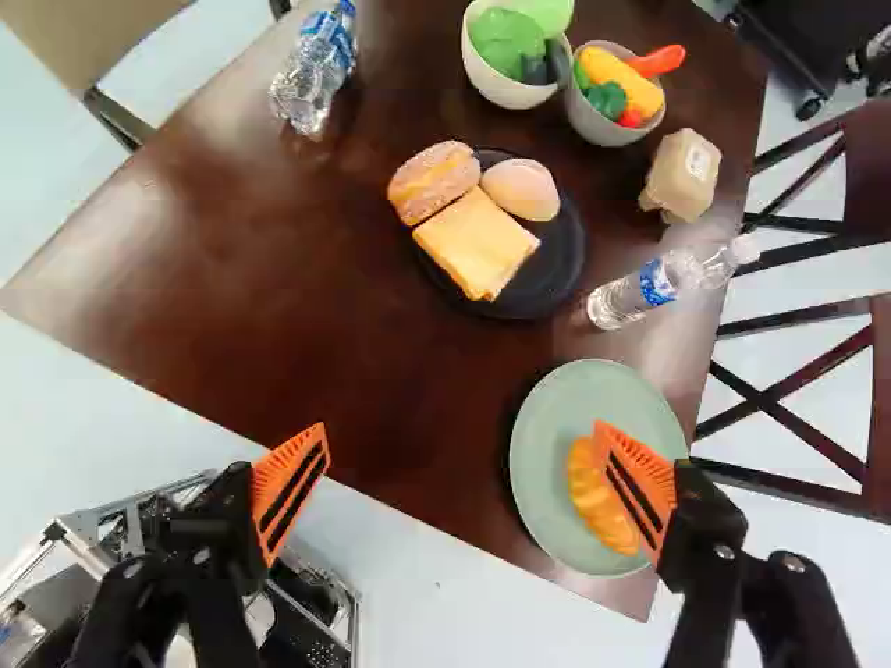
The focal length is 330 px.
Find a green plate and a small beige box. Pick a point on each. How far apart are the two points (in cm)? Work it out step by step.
Green plate: at (546, 441), depth ≈ 41.0 cm
Small beige box: at (681, 177), depth ≈ 48.0 cm
Gap in the image plane ≈ 42.9 cm
Depth gap = 48.0 - 41.0 = 7.0 cm
Distance = √(gap in the image plane² + depth gap²) = √(42.9² + 7.0²) = 43.5 cm
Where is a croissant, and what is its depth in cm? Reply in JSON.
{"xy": [600, 496], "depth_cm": 37.9}
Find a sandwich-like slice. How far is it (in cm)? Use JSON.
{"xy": [476, 242], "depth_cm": 40.4}
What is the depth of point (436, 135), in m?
0.459
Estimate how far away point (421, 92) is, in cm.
46.3
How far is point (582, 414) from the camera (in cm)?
43.1
